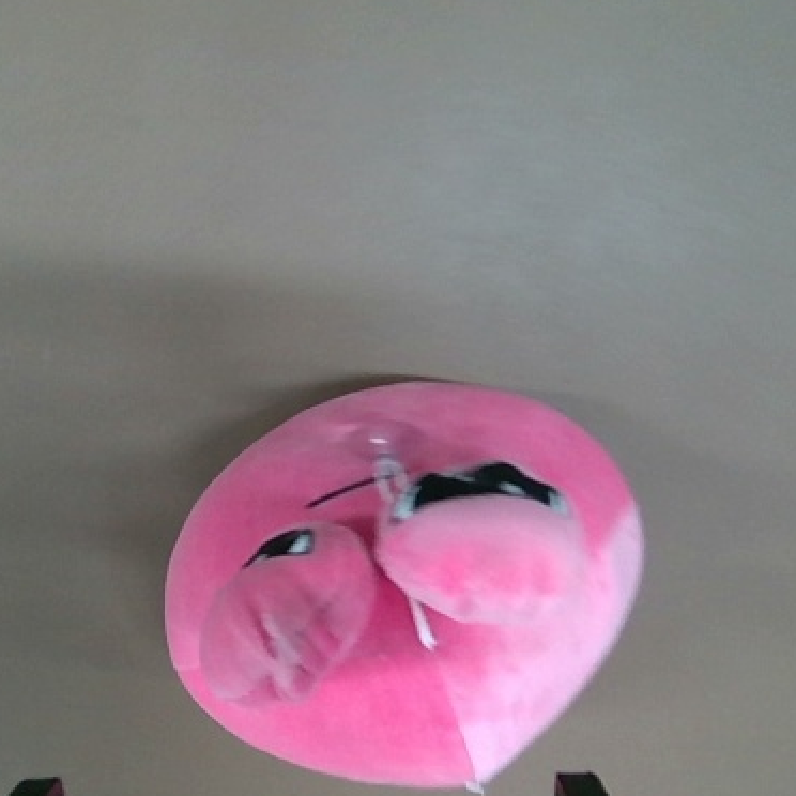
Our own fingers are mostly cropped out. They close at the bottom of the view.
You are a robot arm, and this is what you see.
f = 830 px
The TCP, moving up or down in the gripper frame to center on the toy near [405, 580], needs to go 2.9 cm up.
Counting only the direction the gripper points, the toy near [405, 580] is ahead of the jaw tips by 5.8 cm.
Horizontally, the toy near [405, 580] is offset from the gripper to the right.
